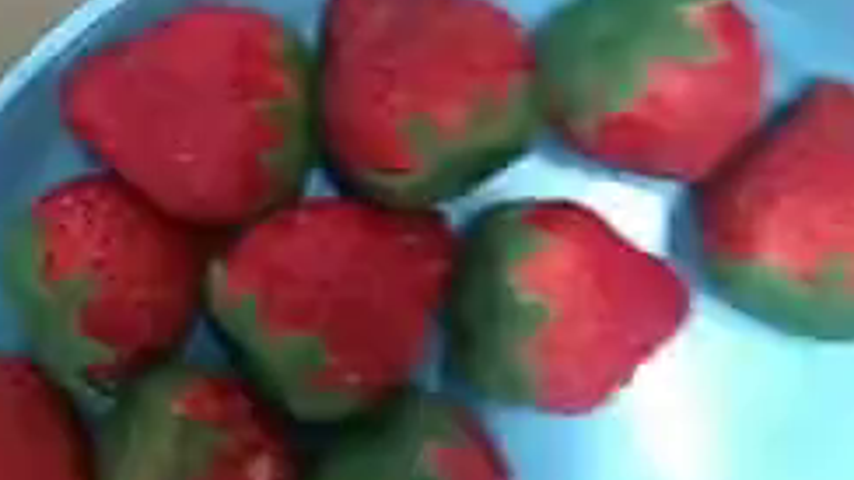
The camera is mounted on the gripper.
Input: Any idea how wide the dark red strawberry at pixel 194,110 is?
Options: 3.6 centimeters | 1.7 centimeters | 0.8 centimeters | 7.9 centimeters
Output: 3.6 centimeters
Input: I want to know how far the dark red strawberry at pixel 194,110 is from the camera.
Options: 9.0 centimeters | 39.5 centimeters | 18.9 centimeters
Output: 18.9 centimeters
